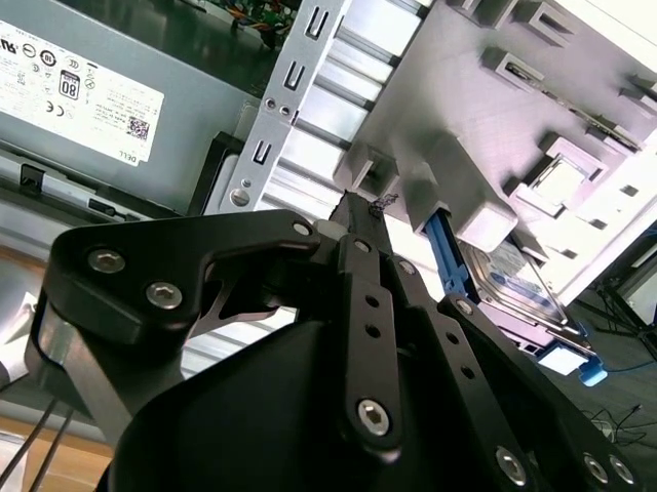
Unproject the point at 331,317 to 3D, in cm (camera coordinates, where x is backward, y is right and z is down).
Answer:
(-9.6, 0.1, 1.7)

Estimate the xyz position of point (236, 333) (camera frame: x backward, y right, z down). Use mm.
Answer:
(-473, -106, 105)

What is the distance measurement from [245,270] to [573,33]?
1.001ft

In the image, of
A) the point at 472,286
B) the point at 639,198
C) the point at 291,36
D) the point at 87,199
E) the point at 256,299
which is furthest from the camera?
the point at 639,198

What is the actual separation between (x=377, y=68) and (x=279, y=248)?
26.8 cm

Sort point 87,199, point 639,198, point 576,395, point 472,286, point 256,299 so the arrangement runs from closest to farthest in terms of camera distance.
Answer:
point 256,299 → point 87,199 → point 472,286 → point 639,198 → point 576,395

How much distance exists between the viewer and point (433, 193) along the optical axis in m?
0.35

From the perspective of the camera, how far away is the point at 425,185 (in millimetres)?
370

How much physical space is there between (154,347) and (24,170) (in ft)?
0.61

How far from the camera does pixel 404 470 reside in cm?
6.3

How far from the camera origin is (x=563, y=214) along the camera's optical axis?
0.37 meters

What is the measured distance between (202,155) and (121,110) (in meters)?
0.04

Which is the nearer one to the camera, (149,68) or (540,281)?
(149,68)

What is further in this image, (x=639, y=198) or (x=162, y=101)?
(x=639, y=198)

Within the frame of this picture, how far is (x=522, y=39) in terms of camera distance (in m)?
0.30

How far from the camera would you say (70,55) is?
0.596 feet

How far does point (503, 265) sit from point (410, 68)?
0.561 ft

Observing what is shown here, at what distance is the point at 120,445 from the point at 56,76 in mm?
195

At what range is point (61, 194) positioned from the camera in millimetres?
208

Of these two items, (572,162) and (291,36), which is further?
(572,162)

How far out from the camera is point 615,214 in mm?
388

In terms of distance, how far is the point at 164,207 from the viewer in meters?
0.22

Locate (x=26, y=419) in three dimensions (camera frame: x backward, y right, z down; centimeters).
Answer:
(-54.9, -41.1, 24.1)
